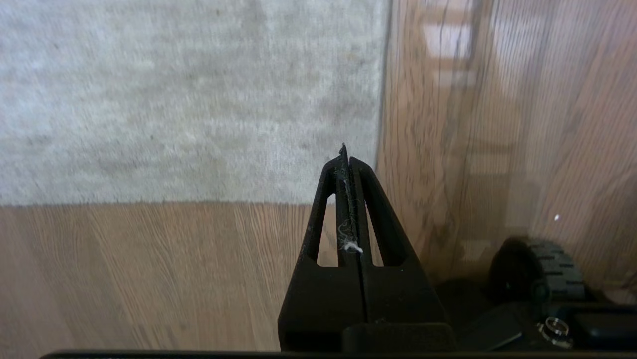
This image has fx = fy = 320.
greater camera distance (point column 372, row 97, point column 206, row 292): point column 206, row 292
point column 303, row 116 camera depth (centimetres): 47.2
estimated depth of point column 28, row 64 (centimetres): 44.3
